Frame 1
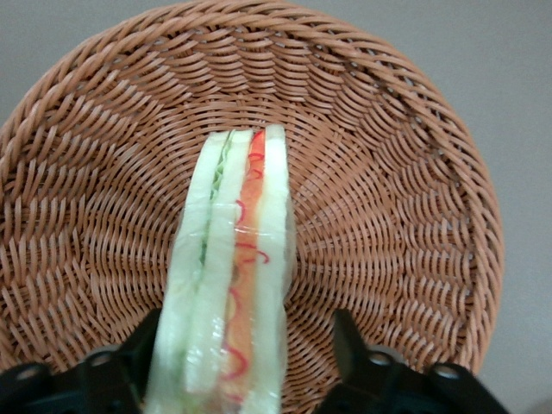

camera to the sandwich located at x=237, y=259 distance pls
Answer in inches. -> 5.6
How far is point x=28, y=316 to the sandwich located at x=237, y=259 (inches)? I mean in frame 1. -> 6.0
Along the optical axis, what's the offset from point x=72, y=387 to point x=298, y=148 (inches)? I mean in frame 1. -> 4.5
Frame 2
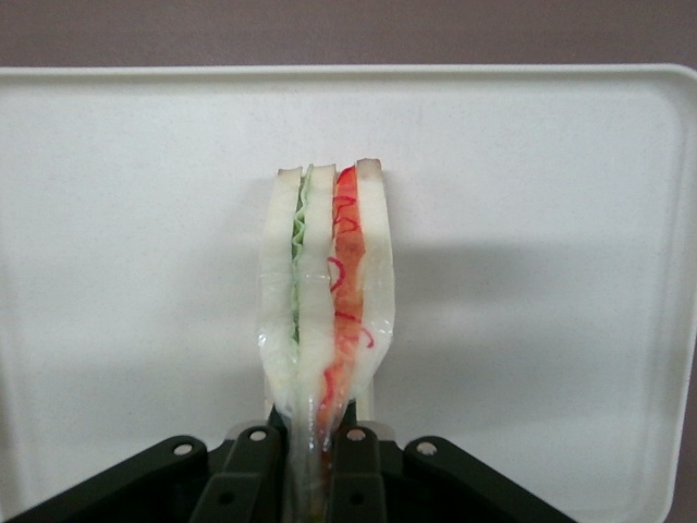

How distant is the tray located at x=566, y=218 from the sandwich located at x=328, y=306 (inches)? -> 5.7
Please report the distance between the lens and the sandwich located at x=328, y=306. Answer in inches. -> 5.6
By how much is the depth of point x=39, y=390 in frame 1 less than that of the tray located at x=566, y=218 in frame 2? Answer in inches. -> 4.7
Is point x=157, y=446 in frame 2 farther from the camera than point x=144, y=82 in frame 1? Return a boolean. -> False
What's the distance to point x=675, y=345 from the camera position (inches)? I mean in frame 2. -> 9.1
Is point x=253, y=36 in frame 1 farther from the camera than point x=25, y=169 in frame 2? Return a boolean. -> False
